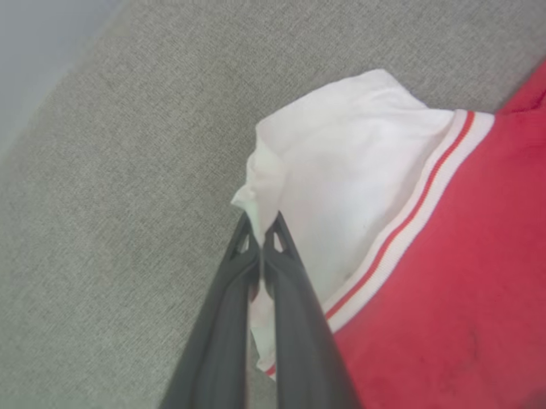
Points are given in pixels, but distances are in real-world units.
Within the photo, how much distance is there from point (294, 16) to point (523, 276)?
0.179 meters

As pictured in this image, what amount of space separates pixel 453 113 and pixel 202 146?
0.432 feet

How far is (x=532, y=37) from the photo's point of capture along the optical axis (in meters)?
0.137

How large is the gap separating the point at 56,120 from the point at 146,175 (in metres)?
0.071

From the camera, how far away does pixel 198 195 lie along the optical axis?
0.152m

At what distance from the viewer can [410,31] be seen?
0.464ft

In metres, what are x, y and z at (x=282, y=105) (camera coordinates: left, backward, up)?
(-0.005, -0.147, 0.053)

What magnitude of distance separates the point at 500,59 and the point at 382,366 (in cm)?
17.2

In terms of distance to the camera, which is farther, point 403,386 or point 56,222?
point 56,222

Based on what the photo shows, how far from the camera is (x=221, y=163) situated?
0.493 feet

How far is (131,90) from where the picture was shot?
0.157m

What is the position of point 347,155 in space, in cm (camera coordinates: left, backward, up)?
(-3.9, -14.3, 2.6)

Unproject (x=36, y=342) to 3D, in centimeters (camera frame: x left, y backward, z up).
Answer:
(14.2, -16.3, -8.3)

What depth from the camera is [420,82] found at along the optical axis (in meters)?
0.141

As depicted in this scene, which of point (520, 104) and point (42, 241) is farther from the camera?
point (42, 241)

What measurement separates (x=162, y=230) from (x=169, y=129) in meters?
0.057

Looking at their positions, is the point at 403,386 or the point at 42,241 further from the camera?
the point at 42,241

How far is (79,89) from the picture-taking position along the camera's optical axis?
0.163 m

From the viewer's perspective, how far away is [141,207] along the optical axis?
0.509 ft

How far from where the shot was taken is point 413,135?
140 millimetres
